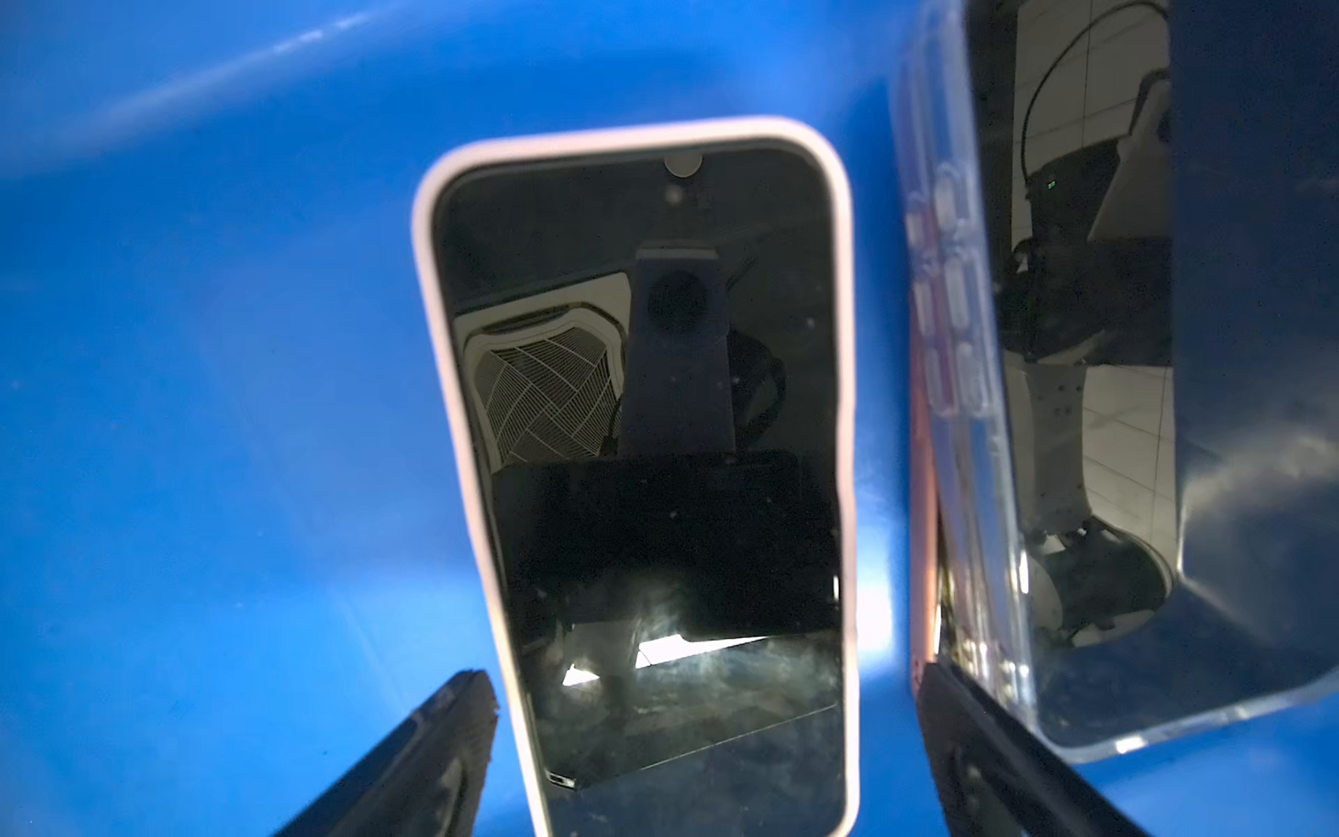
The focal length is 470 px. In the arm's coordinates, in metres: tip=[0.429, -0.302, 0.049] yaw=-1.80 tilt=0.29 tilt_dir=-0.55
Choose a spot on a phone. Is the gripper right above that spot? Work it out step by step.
Phone: at (634, 263)
Where the gripper would land: (680, 623)
Gap right in the image ≈ -0.009 m
Gap up in the image ≈ 0.078 m
Image right, in the arm's axes = (cos(yaw), sin(yaw)) = (cos(-1.80), sin(-1.80)) = (-0.227, -0.974)
Image up, in the arm's axes = (-sin(yaw), cos(yaw)) = (0.974, -0.227)
Move = gap right * image right + gap up * image up = -0.009 * (-0.227, -0.974) + 0.078 * (0.974, -0.227) = (0.078, -0.009) m
Target = tip + move = (0.429, -0.302) + (0.078, -0.009) = (0.507, -0.311) m
Length of the move = sqrt(0.078^2 + (-0.009)^2) = 0.079 m
Lined up (within 0.02 m)? 0.079 >= 0.02, so no
